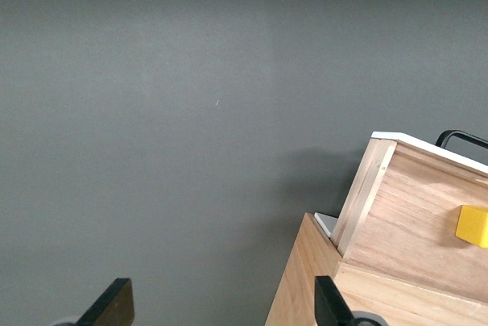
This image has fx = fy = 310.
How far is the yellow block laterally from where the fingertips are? right: 33 cm
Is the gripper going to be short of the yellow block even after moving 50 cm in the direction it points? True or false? false
